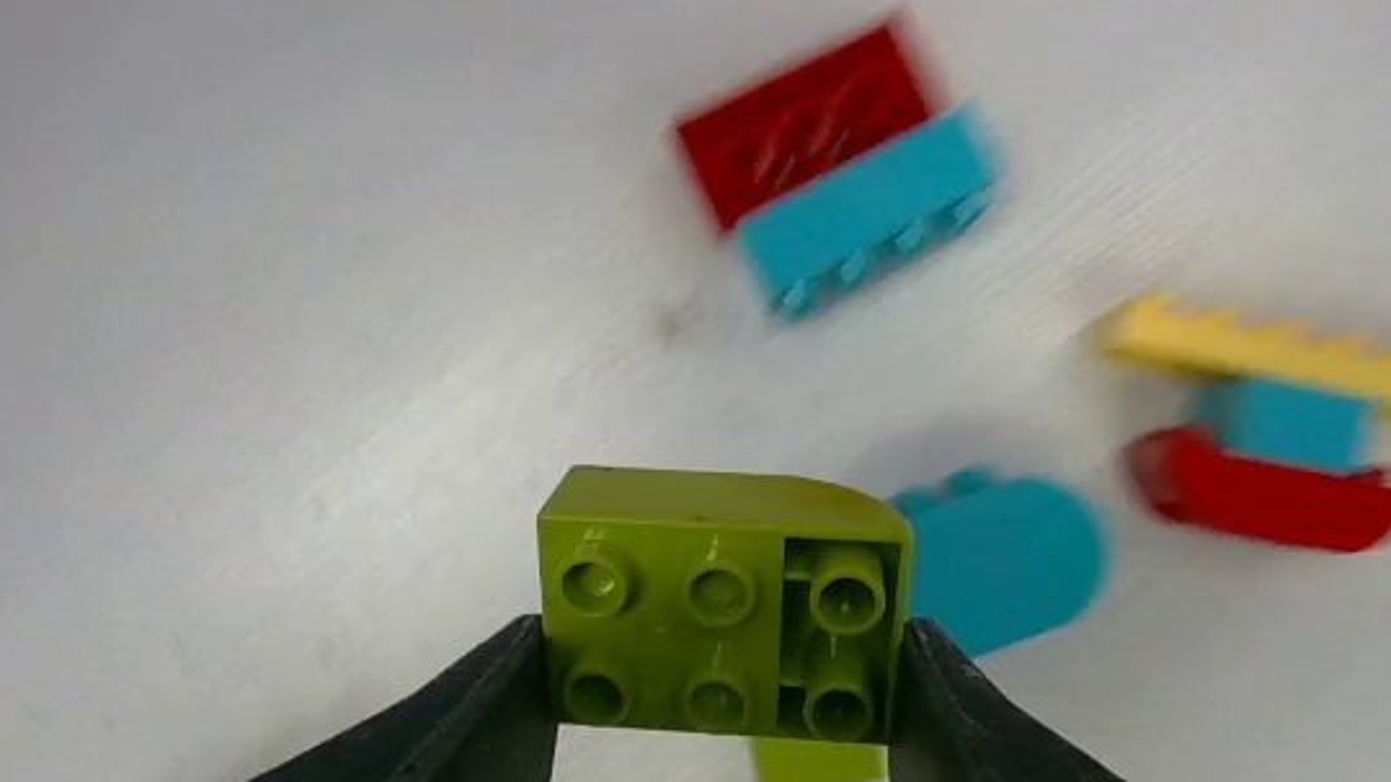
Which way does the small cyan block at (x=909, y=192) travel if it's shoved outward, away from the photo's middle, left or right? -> right
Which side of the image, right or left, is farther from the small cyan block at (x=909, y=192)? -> left
